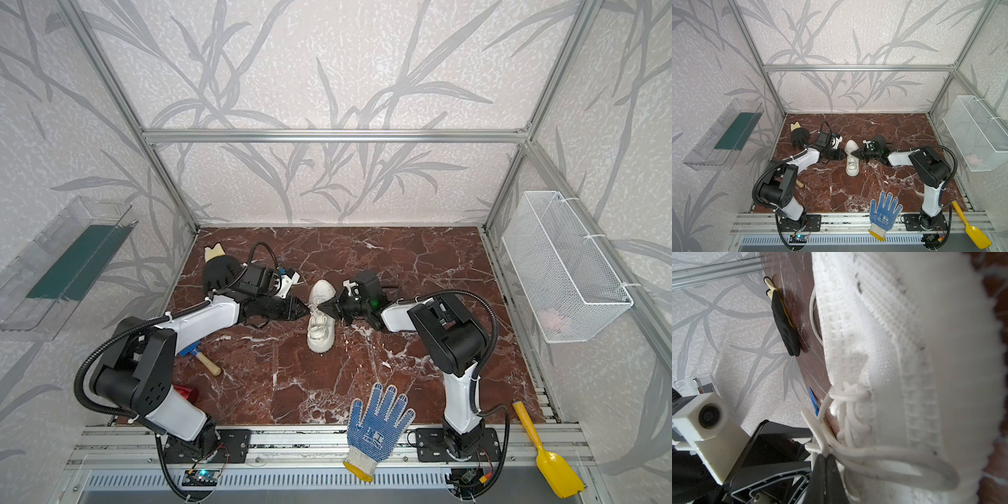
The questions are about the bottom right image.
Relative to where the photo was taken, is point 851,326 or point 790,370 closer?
point 851,326

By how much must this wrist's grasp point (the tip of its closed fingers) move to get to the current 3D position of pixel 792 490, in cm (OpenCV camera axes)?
(-3.5, 5.4, 4.3)

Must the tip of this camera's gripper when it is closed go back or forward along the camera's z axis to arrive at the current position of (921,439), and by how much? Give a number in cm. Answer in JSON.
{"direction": "back", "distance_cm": 2.4}

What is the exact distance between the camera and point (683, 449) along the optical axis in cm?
11.4

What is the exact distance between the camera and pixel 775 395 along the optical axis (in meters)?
0.605

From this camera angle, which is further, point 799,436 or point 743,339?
point 743,339

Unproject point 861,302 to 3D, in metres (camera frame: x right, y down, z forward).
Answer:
(0.009, -0.033, 0.068)

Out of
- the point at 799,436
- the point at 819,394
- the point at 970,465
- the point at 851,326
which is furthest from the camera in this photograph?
the point at 819,394

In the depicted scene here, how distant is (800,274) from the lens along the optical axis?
0.663 ft

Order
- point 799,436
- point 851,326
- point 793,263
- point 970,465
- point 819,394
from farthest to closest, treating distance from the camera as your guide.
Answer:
point 819,394 > point 793,263 > point 799,436 > point 851,326 > point 970,465

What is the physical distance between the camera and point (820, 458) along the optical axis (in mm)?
85

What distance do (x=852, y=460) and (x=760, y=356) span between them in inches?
23.85

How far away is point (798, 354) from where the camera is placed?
0.389 m

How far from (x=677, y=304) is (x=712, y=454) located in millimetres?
637

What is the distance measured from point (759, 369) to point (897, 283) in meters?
0.629

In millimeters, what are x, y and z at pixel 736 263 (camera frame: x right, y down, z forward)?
(-375, -391, 476)

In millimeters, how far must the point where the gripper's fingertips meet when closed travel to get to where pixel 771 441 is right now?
99

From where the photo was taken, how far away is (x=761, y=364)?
0.570 meters

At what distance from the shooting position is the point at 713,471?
0.124 meters

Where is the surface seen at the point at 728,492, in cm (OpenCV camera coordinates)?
(-10.8, 10.4, 12.4)

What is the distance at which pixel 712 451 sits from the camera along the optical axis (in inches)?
4.81

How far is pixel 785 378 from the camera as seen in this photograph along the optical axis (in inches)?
24.21

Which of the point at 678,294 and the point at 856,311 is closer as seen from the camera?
the point at 856,311

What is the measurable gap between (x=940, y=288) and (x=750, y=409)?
682 millimetres

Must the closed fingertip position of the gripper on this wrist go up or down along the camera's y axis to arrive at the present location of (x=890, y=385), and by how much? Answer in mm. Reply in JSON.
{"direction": "up", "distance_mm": 48}

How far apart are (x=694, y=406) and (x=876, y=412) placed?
14.6cm

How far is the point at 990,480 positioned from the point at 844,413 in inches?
3.10
